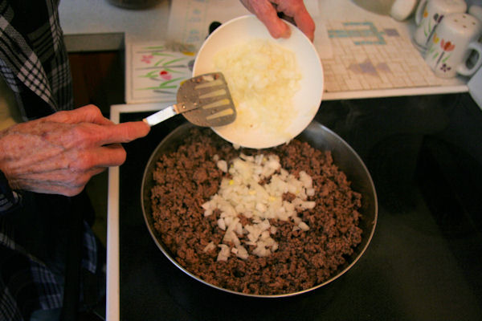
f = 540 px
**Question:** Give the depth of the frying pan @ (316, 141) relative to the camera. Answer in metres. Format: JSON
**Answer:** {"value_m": 0.771}

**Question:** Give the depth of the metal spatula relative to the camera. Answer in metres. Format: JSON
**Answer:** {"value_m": 0.685}

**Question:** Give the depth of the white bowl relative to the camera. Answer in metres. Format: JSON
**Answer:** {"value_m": 0.728}

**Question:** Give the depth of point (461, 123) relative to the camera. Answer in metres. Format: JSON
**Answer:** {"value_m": 0.845}

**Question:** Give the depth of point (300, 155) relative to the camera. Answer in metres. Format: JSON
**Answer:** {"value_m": 0.764}

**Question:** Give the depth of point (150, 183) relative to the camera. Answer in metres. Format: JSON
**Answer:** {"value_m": 0.710}

